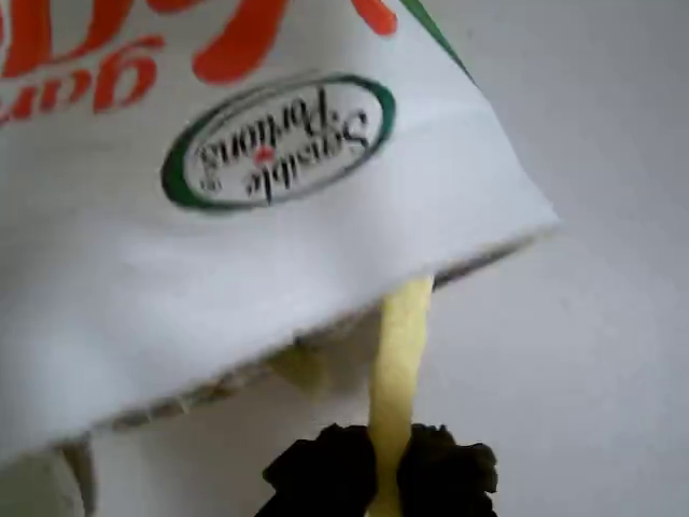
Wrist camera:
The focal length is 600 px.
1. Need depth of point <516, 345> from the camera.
about 14.9 centimeters
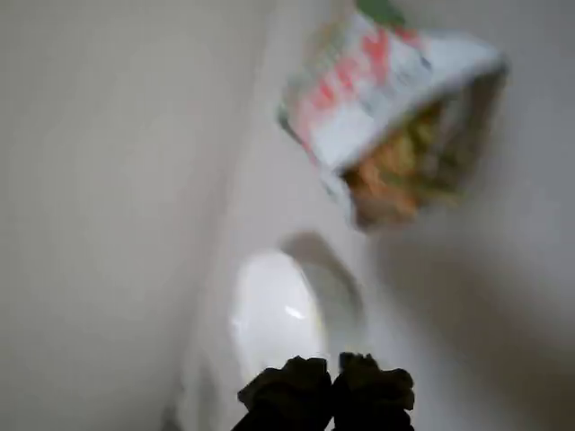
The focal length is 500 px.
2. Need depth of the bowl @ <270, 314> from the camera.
about 32.5 centimeters
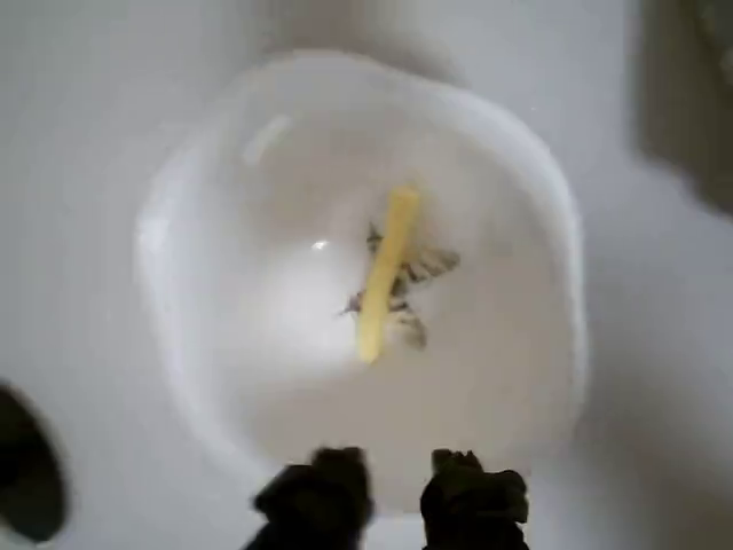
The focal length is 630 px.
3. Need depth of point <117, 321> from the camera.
about 28.6 centimeters
